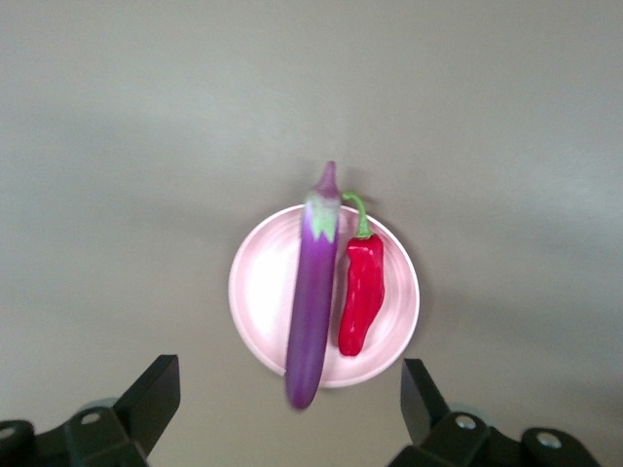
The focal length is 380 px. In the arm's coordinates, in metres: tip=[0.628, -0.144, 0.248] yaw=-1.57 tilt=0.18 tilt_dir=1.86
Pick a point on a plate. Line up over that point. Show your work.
Plate: at (264, 293)
Where the gripper would land: (344, 264)
Offset right in the picture: about -0.090 m
Offset up in the picture: about -0.034 m
Picture right, in the arm's axes = (cos(yaw), sin(yaw)) = (cos(-1.57), sin(-1.57)) = (0.001, -1.000)
Picture up, in the arm's axes = (-sin(yaw), cos(yaw)) = (1.000, 0.001)
Move = offset right * picture right + offset up * picture up = -0.090 * (0.001, -1.000) + (-0.034) * (1.000, 0.001) = (-0.034, 0.090) m
Goal = tip + move = (0.628, -0.144) + (-0.034, 0.090) = (0.594, -0.054) m
Length of the move = sqrt((-0.034)^2 + 0.090^2) = 0.096 m
Lined up before moving (within 0.02 m)? 0.096 >= 0.02, so no
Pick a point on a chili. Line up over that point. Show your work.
Chili: at (362, 293)
Where the gripper would land: (344, 264)
Offset right in the picture: about 0.020 m
Offset up in the picture: about -0.021 m
Picture right, in the arm's axes = (cos(yaw), sin(yaw)) = (cos(-1.57), sin(-1.57)) = (0.001, -1.000)
Picture up, in the arm's axes = (-sin(yaw), cos(yaw)) = (1.000, 0.001)
Move = offset right * picture right + offset up * picture up = 0.020 * (0.001, -1.000) + (-0.021) * (1.000, 0.001) = (-0.021, -0.020) m
Goal = tip + move = (0.628, -0.144) + (-0.021, -0.020) = (0.607, -0.164) m
Length of the move = sqrt((-0.021)^2 + (-0.020)^2) = 0.029 m
Lined up before moving (within 0.02 m)? 0.029 >= 0.02, so no
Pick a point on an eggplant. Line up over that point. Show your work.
Eggplant: at (316, 303)
Where the gripper would land: (344, 264)
Offset right in the picture: about -0.022 m
Offset up in the picture: about -0.027 m
Picture right, in the arm's axes = (cos(yaw), sin(yaw)) = (cos(-1.57), sin(-1.57)) = (0.001, -1.000)
Picture up, in the arm's axes = (-sin(yaw), cos(yaw)) = (1.000, 0.001)
Move = offset right * picture right + offset up * picture up = -0.022 * (0.001, -1.000) + (-0.027) * (1.000, 0.001) = (-0.027, 0.022) m
Goal = tip + move = (0.628, -0.144) + (-0.027, 0.022) = (0.601, -0.122) m
Length of the move = sqrt((-0.027)^2 + 0.022^2) = 0.035 m
Lined up before moving (within 0.02 m)? 0.035 >= 0.02, so no
